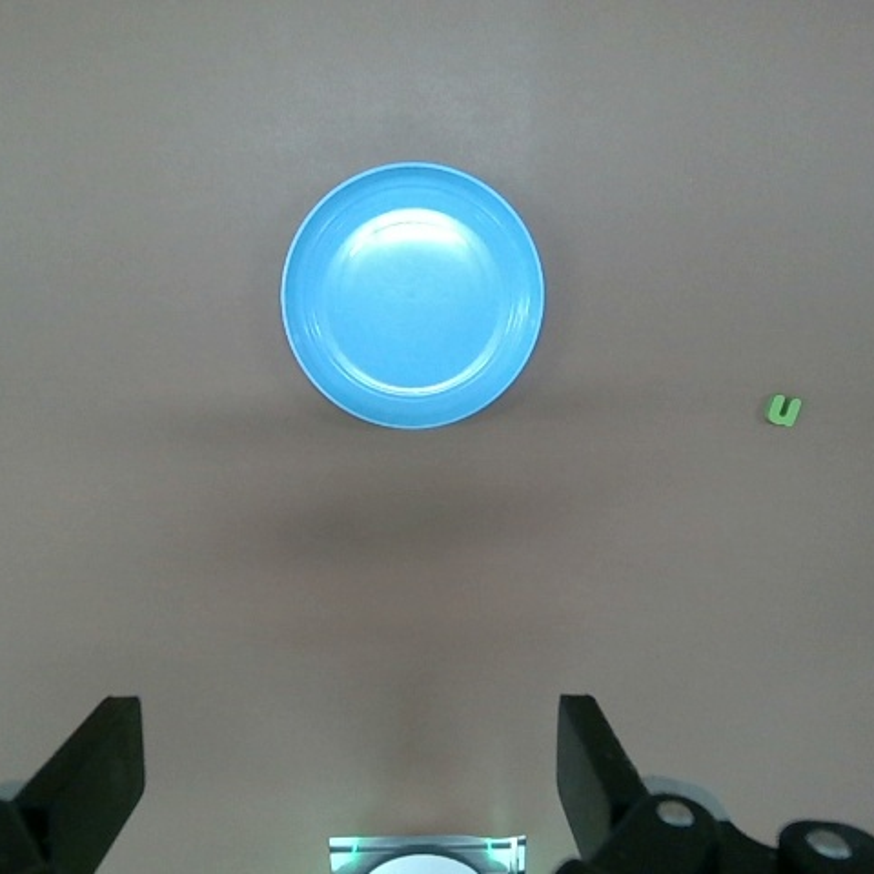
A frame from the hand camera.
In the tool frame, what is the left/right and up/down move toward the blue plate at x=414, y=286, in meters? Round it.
right: 0.02, up: 0.15
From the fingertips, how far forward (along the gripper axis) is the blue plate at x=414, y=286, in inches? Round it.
15
